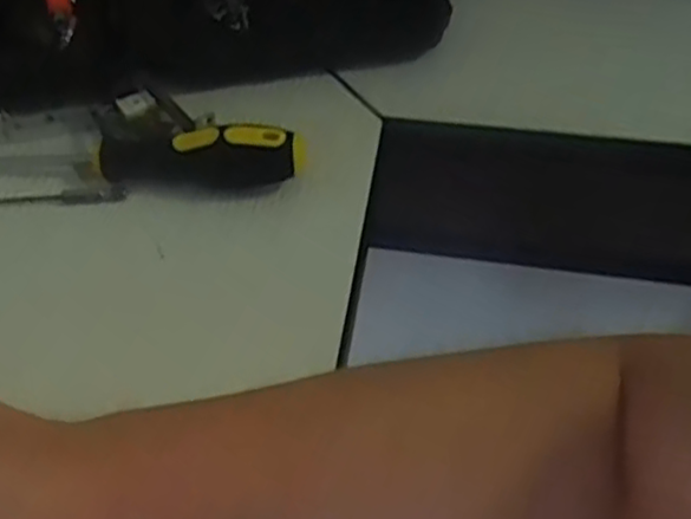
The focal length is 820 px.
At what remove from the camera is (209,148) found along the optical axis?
1.301 ft

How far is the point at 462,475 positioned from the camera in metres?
0.293

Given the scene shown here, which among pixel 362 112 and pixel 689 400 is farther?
pixel 362 112

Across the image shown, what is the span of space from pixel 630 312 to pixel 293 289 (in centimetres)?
27.5

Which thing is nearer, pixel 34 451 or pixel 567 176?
pixel 34 451

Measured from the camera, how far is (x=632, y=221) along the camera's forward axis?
0.503 m

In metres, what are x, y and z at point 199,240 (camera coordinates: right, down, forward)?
(-0.073, -0.009, 0.399)

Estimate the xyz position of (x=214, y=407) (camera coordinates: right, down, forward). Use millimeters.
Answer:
(-45, 50, 274)

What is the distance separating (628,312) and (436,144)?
0.699 ft

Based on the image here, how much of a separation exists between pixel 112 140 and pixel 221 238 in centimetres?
8.2

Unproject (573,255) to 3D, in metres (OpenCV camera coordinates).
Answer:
(0.146, -0.002, 0.552)

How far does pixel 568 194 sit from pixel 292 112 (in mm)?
164

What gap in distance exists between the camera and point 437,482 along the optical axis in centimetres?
29.0

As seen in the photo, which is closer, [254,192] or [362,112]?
[254,192]

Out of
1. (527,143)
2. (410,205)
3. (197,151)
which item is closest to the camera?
(197,151)

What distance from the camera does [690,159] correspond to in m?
0.438

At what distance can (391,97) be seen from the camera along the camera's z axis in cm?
45.8

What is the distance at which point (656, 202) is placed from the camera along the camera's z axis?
0.478m

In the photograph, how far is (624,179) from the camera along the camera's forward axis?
45.7 centimetres

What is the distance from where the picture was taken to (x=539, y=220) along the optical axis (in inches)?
20.36

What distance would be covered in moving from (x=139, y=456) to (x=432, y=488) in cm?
10.5

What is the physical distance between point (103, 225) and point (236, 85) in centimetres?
12.7

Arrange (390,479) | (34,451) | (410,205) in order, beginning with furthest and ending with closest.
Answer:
1. (410,205)
2. (390,479)
3. (34,451)
